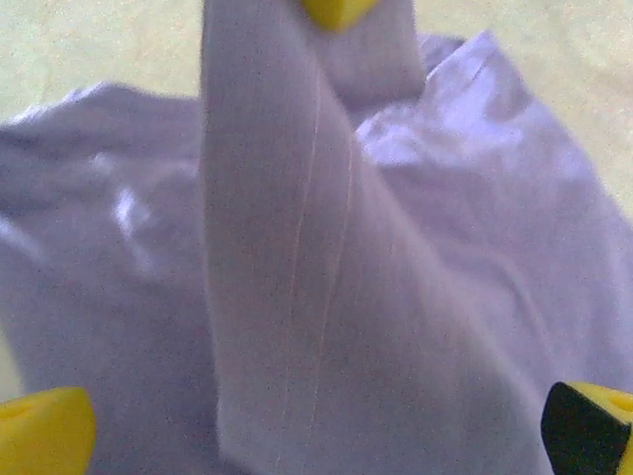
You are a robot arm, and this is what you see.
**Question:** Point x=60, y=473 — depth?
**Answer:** 3.2 inches

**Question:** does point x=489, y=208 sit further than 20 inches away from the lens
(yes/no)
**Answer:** no

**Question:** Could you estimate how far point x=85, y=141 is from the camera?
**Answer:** 7.4 inches

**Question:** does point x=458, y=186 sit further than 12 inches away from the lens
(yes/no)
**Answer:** no

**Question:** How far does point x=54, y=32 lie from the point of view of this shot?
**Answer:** 8.4 inches

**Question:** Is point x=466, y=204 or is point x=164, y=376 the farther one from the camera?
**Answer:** point x=466, y=204

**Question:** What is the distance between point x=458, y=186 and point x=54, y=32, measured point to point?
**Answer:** 8.0 inches

